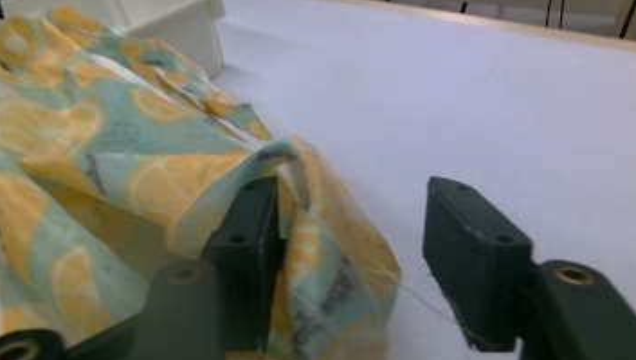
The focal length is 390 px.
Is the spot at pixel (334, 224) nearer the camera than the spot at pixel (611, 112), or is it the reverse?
the spot at pixel (334, 224)
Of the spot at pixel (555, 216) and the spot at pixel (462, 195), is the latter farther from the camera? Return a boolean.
false
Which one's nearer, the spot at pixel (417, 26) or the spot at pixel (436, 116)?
the spot at pixel (436, 116)
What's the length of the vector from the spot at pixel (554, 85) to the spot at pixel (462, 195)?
roughly 27.2 centimeters
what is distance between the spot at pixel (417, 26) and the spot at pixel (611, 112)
roughly 21.0 centimeters
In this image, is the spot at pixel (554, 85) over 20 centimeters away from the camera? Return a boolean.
true
